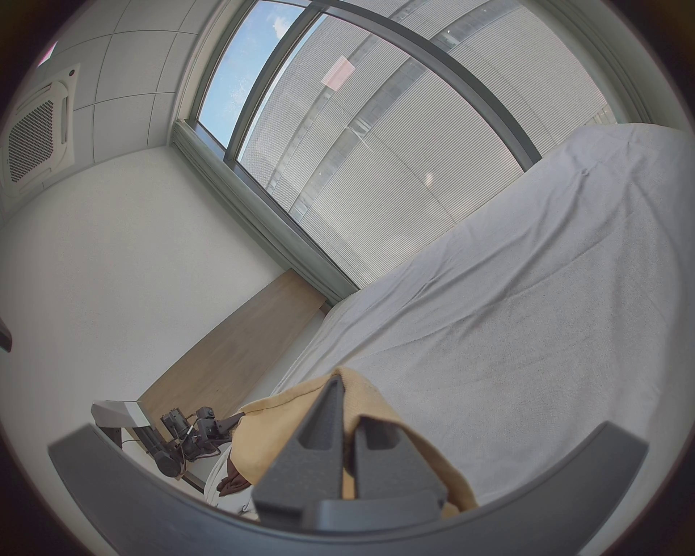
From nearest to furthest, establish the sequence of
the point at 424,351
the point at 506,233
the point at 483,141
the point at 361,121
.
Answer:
the point at 424,351 < the point at 506,233 < the point at 483,141 < the point at 361,121

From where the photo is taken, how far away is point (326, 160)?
1111 millimetres

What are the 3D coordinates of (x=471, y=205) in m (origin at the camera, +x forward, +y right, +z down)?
(0.881, 0.692, -0.409)

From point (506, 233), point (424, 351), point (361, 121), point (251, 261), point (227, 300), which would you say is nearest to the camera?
point (424, 351)

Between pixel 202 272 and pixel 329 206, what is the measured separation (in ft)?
3.241

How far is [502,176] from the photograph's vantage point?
2.411 feet

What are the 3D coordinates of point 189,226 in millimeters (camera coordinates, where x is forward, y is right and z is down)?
(1132, -1182, -395)

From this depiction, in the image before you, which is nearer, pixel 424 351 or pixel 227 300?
pixel 424 351

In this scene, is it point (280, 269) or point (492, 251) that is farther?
point (280, 269)

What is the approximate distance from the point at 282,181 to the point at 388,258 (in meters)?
0.999

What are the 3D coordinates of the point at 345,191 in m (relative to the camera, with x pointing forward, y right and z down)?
(1.169, -0.008, -0.576)

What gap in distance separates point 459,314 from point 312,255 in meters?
1.111

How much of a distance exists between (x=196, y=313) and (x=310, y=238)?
3.177ft

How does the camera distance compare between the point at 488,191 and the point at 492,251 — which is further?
the point at 488,191

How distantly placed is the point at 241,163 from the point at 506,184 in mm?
1969

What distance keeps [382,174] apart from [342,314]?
0.877 m

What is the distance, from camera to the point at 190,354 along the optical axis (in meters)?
0.770

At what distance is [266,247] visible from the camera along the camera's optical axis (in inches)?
57.73

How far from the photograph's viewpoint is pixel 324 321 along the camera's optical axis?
131.1 centimetres

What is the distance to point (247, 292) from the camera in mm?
1222

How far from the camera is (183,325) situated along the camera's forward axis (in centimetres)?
84.4

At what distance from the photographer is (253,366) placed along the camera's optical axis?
935mm

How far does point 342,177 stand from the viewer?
1130 millimetres
